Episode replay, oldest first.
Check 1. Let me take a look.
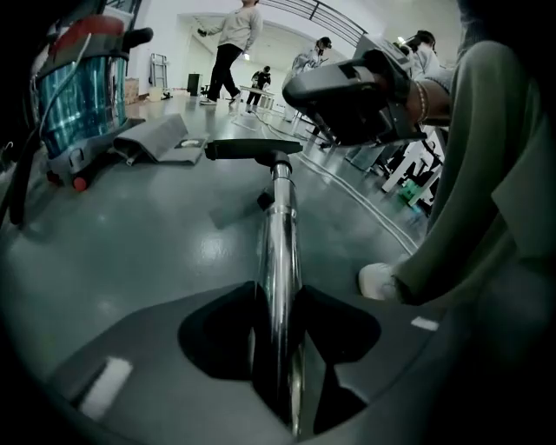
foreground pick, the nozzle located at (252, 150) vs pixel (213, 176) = nozzle located at (252, 150)
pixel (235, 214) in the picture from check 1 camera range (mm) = 259
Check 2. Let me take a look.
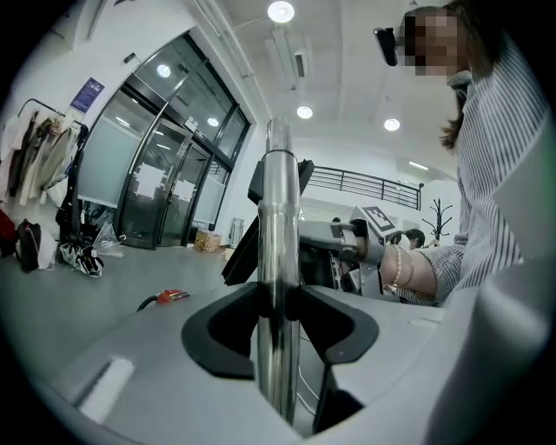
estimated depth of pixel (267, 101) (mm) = 3603
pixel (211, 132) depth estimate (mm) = 3003
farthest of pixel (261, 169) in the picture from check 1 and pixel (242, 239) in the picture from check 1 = pixel (261, 169) in the picture from check 1
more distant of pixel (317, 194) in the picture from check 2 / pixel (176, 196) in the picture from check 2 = pixel (317, 194) in the picture from check 2
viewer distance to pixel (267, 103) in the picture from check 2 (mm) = 3629
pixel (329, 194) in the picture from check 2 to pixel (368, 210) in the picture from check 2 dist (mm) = 4421
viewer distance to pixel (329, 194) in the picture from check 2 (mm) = 4222
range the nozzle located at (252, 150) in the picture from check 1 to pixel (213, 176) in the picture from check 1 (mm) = 138
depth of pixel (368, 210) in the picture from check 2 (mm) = 187
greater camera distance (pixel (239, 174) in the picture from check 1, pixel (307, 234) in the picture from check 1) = pixel (239, 174) in the picture from check 1
